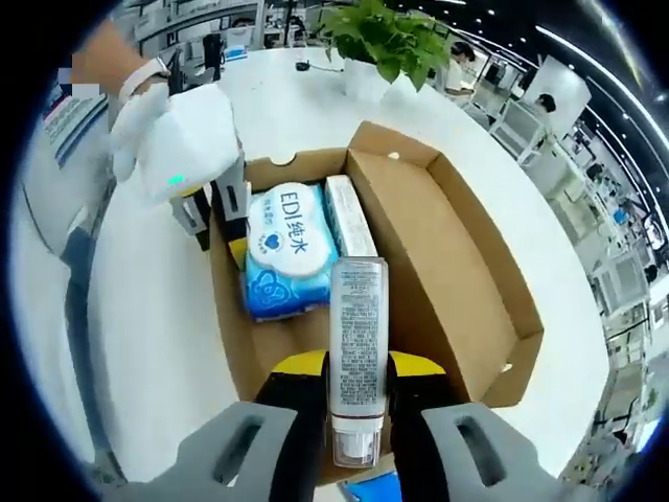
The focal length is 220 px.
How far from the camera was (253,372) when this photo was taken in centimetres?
15.7

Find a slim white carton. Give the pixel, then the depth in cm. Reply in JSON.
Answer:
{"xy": [345, 214], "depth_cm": 21.5}

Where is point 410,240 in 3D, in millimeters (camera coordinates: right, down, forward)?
(54, -13, 188)

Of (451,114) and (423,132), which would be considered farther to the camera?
(451,114)

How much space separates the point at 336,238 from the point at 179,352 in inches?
8.70

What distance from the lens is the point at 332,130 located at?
406 mm

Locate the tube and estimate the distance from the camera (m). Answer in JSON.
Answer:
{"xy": [356, 344], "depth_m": 0.095}

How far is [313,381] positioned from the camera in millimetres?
75

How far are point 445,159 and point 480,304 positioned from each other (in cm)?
21.3

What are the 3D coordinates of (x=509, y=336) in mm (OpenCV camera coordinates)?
(189, 95, 197)

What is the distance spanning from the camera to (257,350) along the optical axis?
0.643 ft

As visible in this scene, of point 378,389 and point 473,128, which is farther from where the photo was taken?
point 473,128

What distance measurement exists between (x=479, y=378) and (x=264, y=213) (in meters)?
0.25

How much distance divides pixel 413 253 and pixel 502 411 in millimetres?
274

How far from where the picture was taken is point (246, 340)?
176mm

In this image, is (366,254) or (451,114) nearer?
(366,254)

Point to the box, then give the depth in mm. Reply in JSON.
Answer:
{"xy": [477, 281], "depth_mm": 213}

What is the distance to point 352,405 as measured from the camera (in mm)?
87

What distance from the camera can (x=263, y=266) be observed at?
0.18m

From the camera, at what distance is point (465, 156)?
0.47 metres
